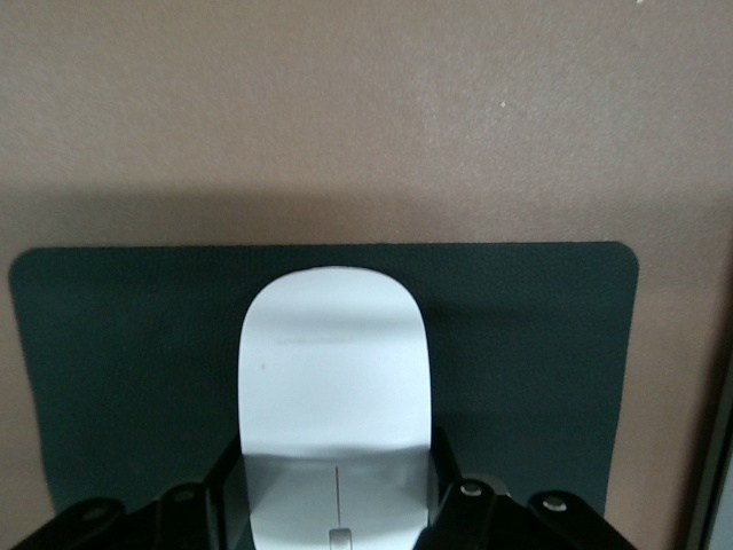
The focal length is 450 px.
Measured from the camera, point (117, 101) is 5 in away.
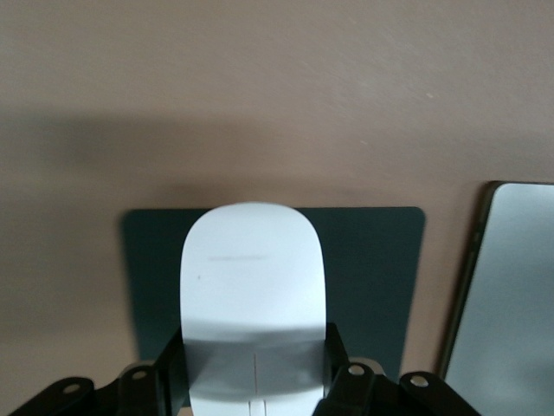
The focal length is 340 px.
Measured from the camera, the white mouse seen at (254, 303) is 5 in away.
